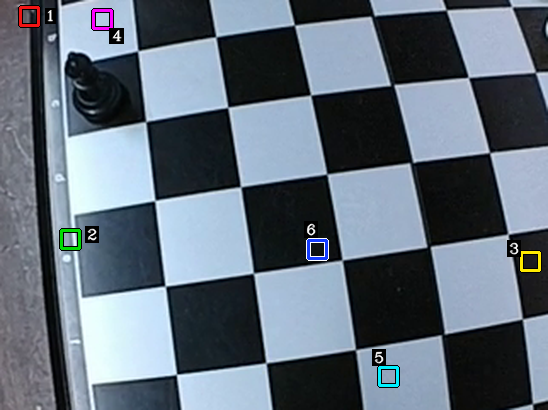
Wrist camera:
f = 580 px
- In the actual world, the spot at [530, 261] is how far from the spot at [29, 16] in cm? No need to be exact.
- 23 cm
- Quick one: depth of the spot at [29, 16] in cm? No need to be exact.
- 23 cm
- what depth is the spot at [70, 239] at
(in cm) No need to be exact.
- 20 cm
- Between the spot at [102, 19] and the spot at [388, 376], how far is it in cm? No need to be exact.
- 18 cm
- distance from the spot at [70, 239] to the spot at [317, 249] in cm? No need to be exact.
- 9 cm
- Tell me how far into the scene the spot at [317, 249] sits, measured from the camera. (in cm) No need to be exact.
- 20 cm
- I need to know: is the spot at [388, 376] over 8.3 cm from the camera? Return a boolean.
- True
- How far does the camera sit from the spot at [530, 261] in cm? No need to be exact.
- 20 cm
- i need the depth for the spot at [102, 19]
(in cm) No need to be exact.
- 23 cm
